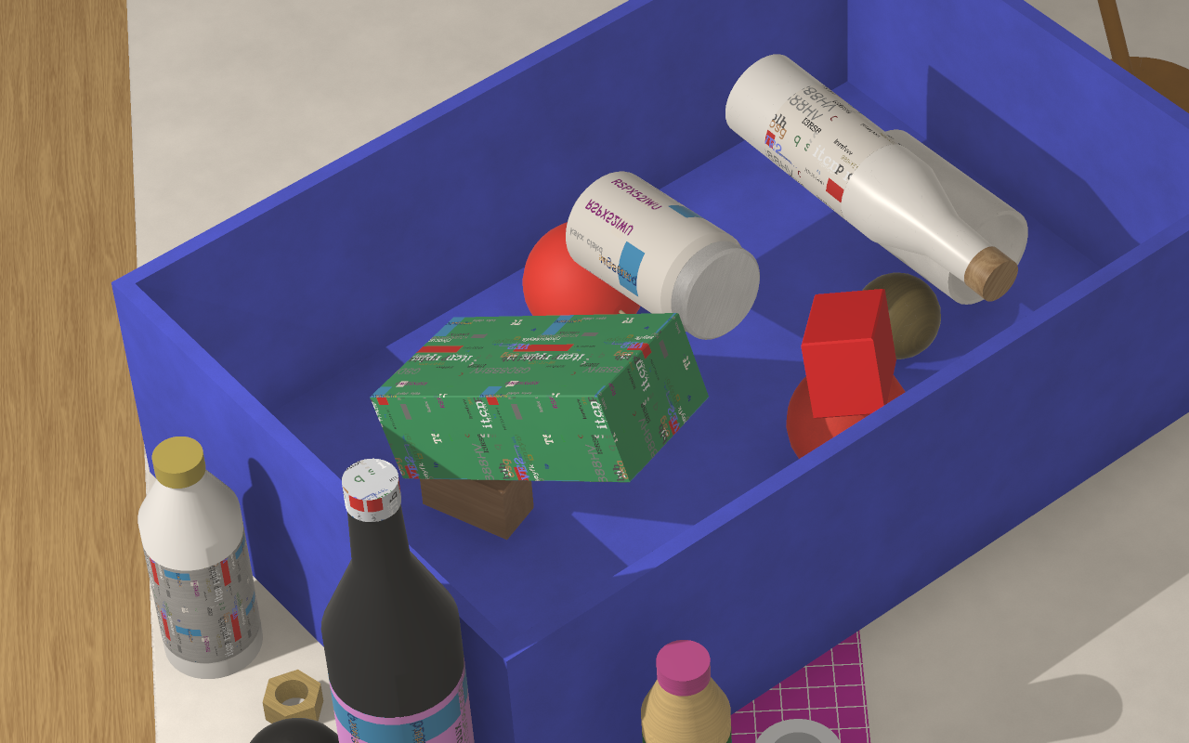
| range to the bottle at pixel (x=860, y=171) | 2.2 m |
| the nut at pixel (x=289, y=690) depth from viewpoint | 2.1 m |
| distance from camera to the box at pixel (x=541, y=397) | 2.1 m |
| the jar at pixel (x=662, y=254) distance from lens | 2.2 m |
